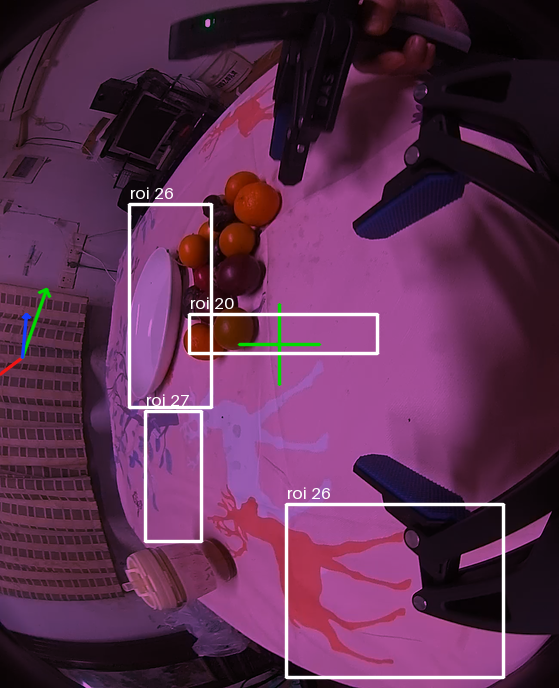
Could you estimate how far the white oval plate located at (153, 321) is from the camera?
approx. 451 millimeters

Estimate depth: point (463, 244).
approx. 117 millimeters

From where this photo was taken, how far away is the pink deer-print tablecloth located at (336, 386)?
approx. 178 millimeters

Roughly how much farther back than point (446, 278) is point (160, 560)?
approx. 71 millimeters

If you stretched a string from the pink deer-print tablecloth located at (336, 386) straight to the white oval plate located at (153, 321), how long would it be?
approx. 397 millimeters

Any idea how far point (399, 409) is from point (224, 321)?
approx. 158 millimeters

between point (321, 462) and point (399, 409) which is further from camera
point (321, 462)

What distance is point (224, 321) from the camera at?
approx. 228 millimeters

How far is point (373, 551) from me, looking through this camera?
approx. 137 millimeters

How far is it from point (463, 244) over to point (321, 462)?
approx. 173 millimeters

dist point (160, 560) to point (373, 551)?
approx. 227 millimeters

